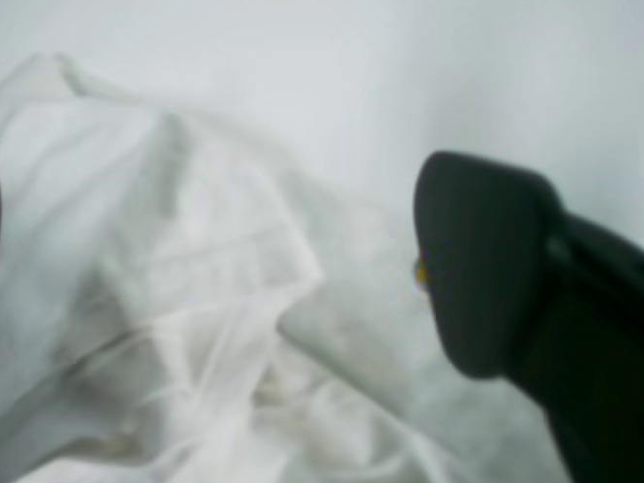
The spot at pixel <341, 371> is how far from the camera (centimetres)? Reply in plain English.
The spot at pixel <341, 371> sits 25.2cm from the camera.
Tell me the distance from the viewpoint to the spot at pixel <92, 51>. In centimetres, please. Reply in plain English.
In camera coordinates, the spot at pixel <92, 51> has a depth of 31.8cm.
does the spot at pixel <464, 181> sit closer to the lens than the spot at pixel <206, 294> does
yes
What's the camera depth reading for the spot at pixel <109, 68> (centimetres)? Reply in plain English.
Looking through the camera, the spot at pixel <109, 68> is about 31.3cm away.
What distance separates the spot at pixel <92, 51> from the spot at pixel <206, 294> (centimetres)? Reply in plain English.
Straight-line distance, the spot at pixel <92, 51> to the spot at pixel <206, 294>: 18.4cm.
